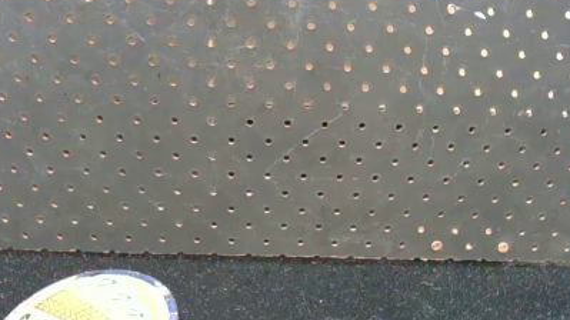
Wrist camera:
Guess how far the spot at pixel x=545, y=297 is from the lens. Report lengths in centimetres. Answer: about 32.2 cm
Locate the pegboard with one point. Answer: x=300, y=105
